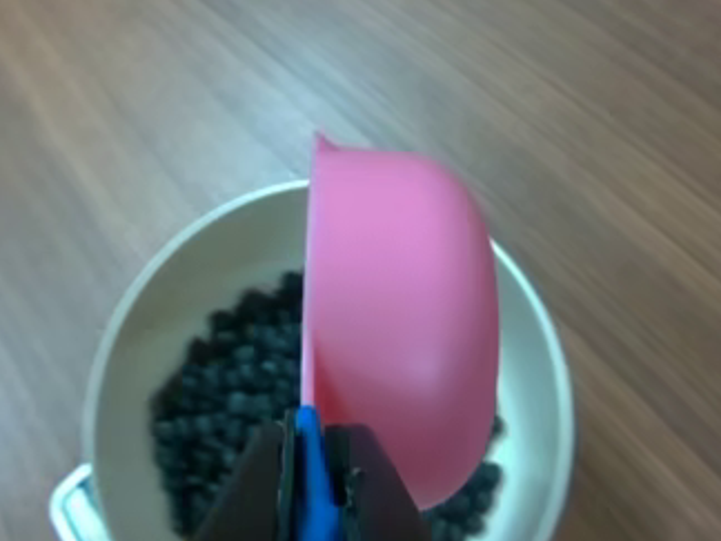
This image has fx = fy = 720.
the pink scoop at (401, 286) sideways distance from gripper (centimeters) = right by 1.4
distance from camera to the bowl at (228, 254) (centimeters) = 30.3
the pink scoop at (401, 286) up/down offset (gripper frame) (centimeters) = up by 0.6
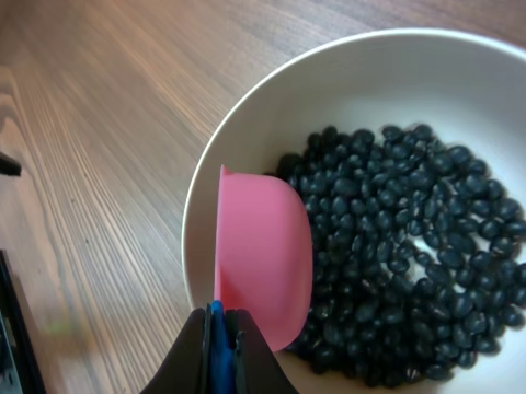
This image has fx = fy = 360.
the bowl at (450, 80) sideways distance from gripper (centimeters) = right by 9.5
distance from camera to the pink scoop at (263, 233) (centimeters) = 12.3
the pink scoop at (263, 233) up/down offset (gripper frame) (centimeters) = up by 0.8
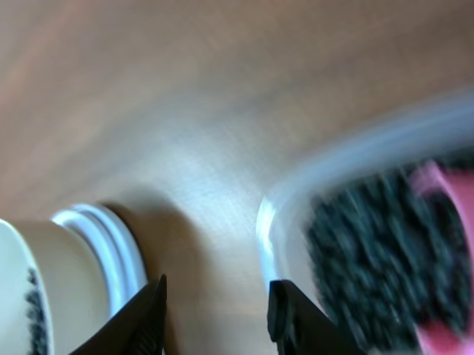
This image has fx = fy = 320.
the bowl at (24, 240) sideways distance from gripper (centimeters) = left by 15.5
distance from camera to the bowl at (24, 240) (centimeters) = 24.8
